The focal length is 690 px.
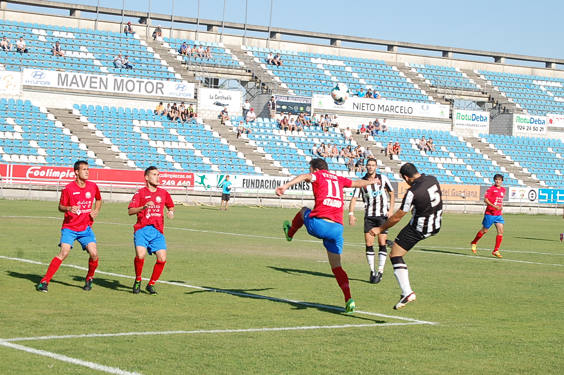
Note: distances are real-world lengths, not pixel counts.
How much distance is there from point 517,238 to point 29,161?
26122 mm

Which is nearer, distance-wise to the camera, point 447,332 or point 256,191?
point 447,332

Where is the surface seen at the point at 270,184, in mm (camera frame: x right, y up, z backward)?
(-683, 178, -41916)

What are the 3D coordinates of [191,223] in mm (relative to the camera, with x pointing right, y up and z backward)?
(-3506, -1395, -26944)

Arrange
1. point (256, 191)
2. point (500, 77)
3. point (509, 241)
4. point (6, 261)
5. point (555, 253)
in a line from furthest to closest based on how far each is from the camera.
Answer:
point (500, 77) > point (256, 191) > point (509, 241) > point (555, 253) > point (6, 261)

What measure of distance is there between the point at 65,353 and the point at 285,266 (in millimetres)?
8528

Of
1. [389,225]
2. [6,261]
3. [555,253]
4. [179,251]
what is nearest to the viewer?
[389,225]

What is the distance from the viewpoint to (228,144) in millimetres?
46133

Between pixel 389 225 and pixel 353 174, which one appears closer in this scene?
pixel 389 225

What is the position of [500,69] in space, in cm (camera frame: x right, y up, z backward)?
(2120, 1149, -6692)

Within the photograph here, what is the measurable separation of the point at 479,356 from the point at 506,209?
139 ft

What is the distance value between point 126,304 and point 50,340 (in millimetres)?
2416

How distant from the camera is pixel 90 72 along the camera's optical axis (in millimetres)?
46766

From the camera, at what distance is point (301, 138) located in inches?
1946

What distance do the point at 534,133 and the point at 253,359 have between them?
57733 millimetres

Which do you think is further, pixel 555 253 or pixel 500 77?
pixel 500 77

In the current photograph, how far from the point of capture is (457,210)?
1782 inches

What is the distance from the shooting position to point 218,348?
7.41m

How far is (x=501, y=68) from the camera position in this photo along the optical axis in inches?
2637

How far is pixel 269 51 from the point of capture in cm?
5723

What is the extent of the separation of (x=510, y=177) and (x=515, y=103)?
38.6 ft

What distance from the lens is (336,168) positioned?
4602 cm

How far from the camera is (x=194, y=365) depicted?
670 centimetres
